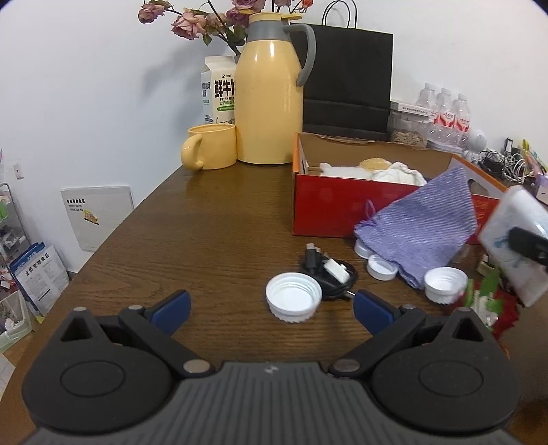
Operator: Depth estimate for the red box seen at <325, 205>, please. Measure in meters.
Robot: 0.251 m.
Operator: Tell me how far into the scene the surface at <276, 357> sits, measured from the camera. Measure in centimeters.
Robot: 15.6 cm.
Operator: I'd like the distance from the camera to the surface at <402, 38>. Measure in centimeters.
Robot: 50.8 cm.
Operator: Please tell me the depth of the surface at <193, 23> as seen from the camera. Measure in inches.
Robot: 14.6 in.
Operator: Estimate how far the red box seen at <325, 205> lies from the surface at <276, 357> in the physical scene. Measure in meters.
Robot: 0.153 m.
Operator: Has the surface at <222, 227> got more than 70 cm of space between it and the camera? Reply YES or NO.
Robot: NO.
